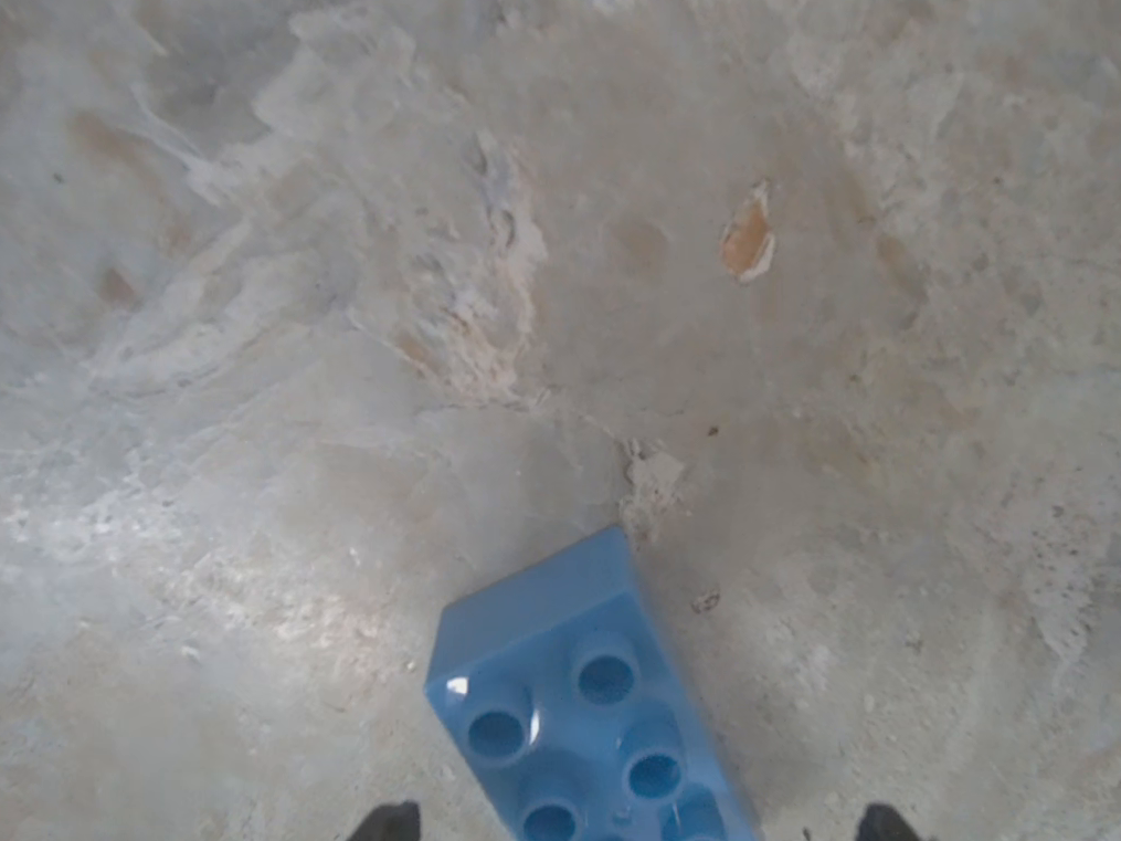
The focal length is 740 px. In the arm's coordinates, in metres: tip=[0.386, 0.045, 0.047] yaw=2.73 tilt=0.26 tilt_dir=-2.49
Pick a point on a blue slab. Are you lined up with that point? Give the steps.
Blue slab: pixel (552, 690)
Where the gripper would land: (623, 784)
Gap right in the image ≈ -0.010 m
Gap up in the image ≈ 0.013 m
Image right, in the arm's axes = (cos(yaw), sin(yaw)) = (cos(2.73), sin(2.73)) = (-0.916, 0.400)
Image up, in the arm's axes = (-sin(yaw), cos(yaw)) = (-0.400, -0.916)
Move = gap right × image right + gap up × image up = -0.010 × (-0.916, 0.400) + 0.013 × (-0.400, -0.916) = (0.004, -0.016) m
Target = tip + move = (0.386, 0.045) + (0.004, -0.016) = (0.390, 0.029) m
Length of the move = √(0.004² + (-0.016)²) = 0.016 m
Lined up (within 0.02 m)? 0.016 < 0.02, so yes
